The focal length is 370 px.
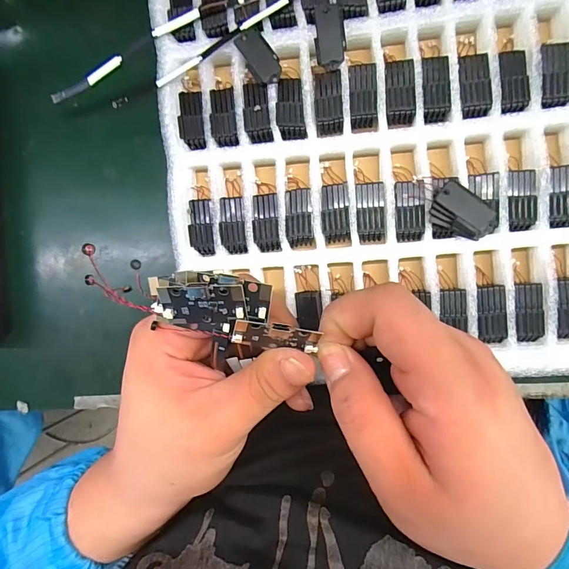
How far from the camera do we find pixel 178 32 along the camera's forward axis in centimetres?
27.7

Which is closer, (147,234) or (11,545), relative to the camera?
(11,545)

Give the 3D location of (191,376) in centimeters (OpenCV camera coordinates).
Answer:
(-4.3, 4.3, 17.4)

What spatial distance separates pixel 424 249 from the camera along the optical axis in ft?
0.85

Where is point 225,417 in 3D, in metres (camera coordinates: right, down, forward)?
(-0.026, 0.058, 0.163)

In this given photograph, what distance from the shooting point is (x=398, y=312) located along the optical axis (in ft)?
0.45

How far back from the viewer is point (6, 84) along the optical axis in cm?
36.3

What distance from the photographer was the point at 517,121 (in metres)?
0.25

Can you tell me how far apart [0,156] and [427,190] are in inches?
15.28

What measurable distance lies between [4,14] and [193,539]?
473mm

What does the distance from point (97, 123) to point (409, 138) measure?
0.915 ft

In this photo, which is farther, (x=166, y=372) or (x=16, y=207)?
(x=16, y=207)

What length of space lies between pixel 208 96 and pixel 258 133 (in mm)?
46

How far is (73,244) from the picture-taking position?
13.90 inches

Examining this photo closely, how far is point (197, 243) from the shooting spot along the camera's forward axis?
27.9cm

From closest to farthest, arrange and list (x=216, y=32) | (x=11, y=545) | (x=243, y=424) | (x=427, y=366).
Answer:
1. (x=427, y=366)
2. (x=243, y=424)
3. (x=11, y=545)
4. (x=216, y=32)

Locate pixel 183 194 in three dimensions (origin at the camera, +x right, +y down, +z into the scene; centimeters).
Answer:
(-7.5, -6.7, 28.0)

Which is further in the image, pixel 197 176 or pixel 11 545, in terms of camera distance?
pixel 197 176

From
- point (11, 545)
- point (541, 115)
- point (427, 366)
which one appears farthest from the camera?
point (541, 115)

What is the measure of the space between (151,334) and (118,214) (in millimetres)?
217

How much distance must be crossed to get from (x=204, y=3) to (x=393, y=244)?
0.722 feet

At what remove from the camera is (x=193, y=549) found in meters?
0.19

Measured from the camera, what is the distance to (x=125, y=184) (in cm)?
34.5
